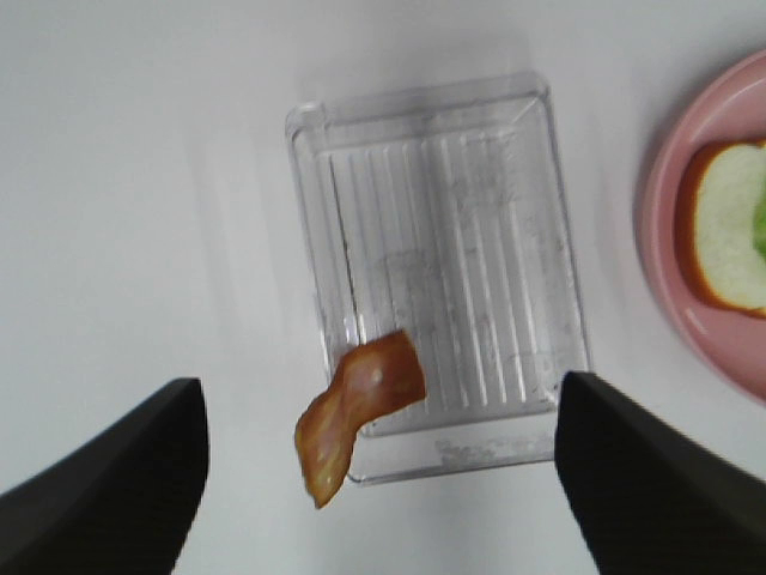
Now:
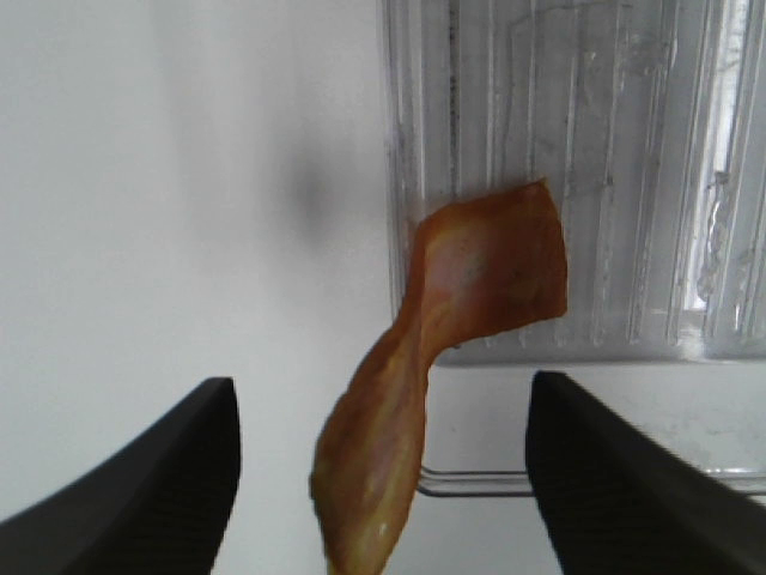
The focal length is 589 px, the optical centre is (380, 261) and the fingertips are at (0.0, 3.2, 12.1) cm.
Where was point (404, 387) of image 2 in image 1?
[334, 419]
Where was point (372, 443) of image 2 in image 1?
[319, 435]
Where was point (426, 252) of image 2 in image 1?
[348, 370]
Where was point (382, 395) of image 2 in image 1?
[322, 417]
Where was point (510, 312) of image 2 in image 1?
[398, 399]
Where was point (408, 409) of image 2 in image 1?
[338, 431]
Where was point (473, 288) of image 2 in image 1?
[376, 389]
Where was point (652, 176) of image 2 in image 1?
[453, 323]
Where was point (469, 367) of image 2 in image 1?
[383, 436]
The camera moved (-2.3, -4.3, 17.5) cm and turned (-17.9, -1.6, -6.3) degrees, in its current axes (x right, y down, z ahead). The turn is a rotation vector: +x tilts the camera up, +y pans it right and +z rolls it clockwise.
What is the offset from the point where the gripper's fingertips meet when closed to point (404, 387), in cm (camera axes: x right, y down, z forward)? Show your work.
Match in image 1: (334, 419)
Lens distortion: small
Corrected for the turn = (334, 419) rotated by (17.9, 1.6, 6.3) degrees = (345, 227)
Disparity in y = 227 − 387 = -160 px
Pixels from centre = 227 − 261 = -34 px
Depth = (focal length × move down − pixels from centre × move ahead) / disparity = (589 × (-4.3) − (-34) × 17.5) / (-160) = (-2532.7 − (-595)) / (-160) = -1937.7 / (-160) = 12.1 cm
Right of the camera = (x − centre x) × depth / focal length = (404 − 380) × 12.1 / 589 = 0.5 cm
Down from the camera = (y − centre y) × depth / focal length = (387 − 261) × 12.1 / 589 = 2.6 cm
Offset = (right, down, depth) − fingertips = (0.5, 2.6, 12.1) − (0.0, 3.2, 12.1) = (0.5, -0.6, 0.0) cm
Between the fingers? yes
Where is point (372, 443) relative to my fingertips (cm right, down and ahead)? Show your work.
Match in image 1: (319, 435)
Lens distortion: small
Corrected for the turn = (319, 435) rotated by (17.9, 1.6, 6.3) degrees = (330, 240)
Disparity in y = 240 − 443 = -203 px
Pixels from centre = 240 − 261 = -21 px
Depth = (focal length × move down − pixels from centre × move ahead) / disparity = (589 × (-4.3) − (-21) × 17.5) / (-203) = (-2532.7 − (-367.5)) / (-203) = -2165.2 / (-203) = 10.7 cm
Right of the camera = (x − centre x) × depth / focal length = (372 − 380) × 10.7 / 589 = -0.1 cm
Down from the camera = (y − centre y) × depth / focal length = (443 − 261) × 10.7 / 589 = 3.3 cm
Offset = (right, down, depth) − fingertips = (-0.1, 3.3, 10.7) − (0.0, 3.2, 12.1) = (-0.1, 0.1, -1.4) cm
Between the fingers? yes
